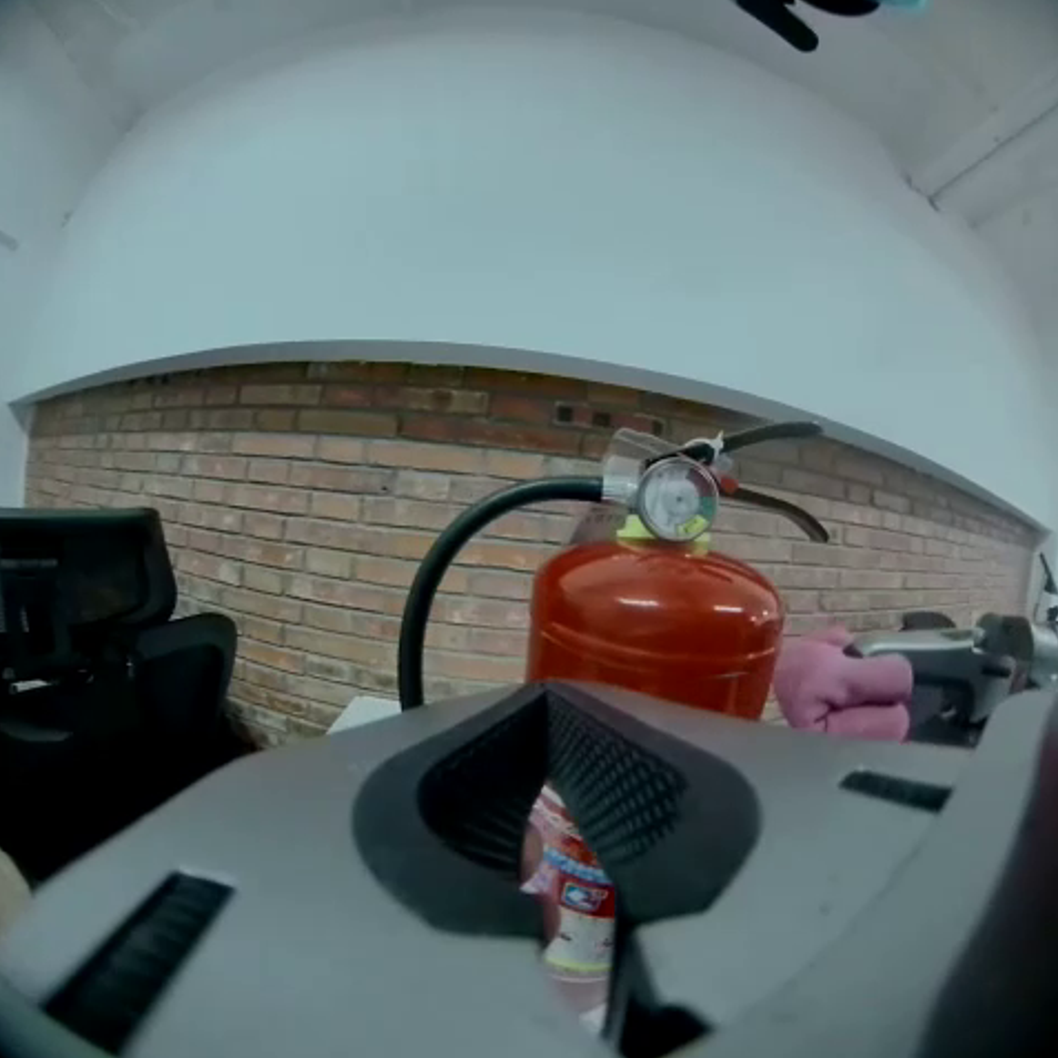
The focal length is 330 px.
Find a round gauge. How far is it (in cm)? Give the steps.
Position in the image: (673, 489)
Opposite edges: (677, 458), (677, 540)
Size in pixels = 540 - 458 = 82 px
Actual size ≈ 3.7 cm
Distance = focal length × actual size / size in pixels = 330 × 3.7 / 82 = 14.9 cm
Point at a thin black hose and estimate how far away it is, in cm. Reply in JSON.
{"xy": [580, 489], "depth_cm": 17.2}
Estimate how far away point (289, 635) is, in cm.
61.4
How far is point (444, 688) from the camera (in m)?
0.64
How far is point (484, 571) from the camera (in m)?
0.65
